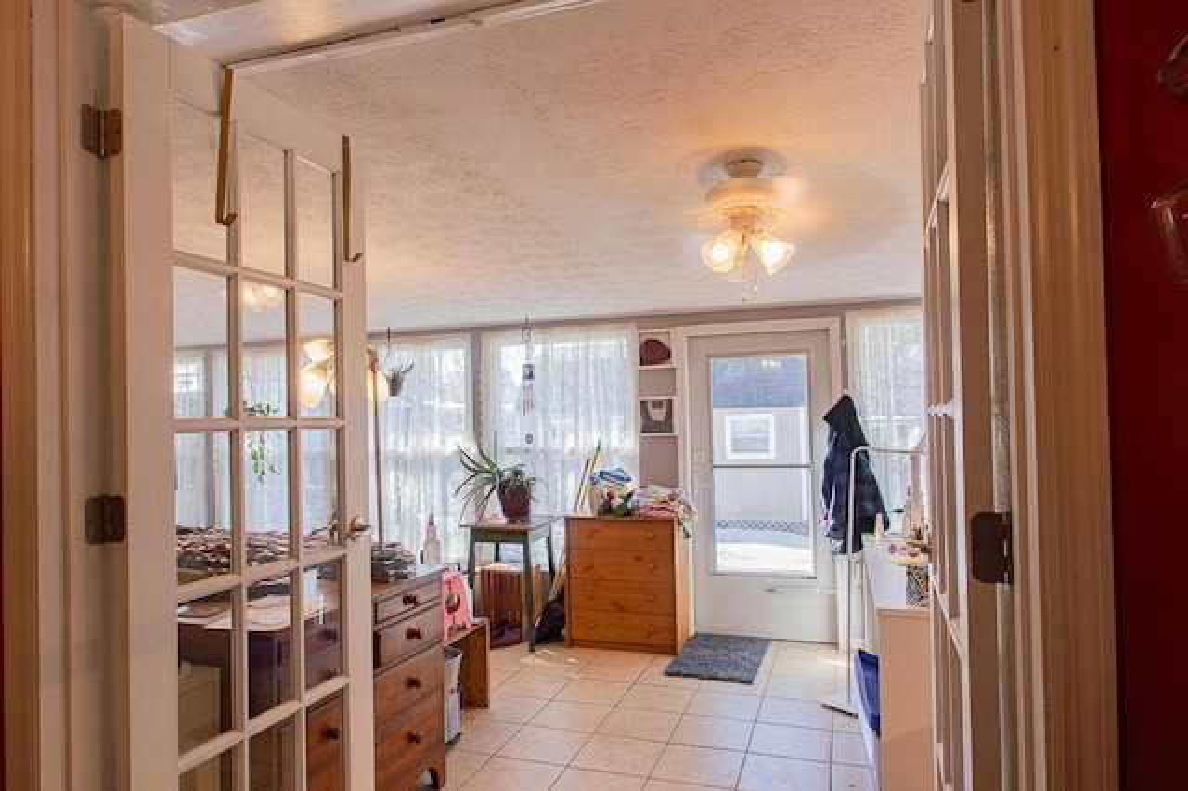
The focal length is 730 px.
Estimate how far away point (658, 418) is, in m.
4.934
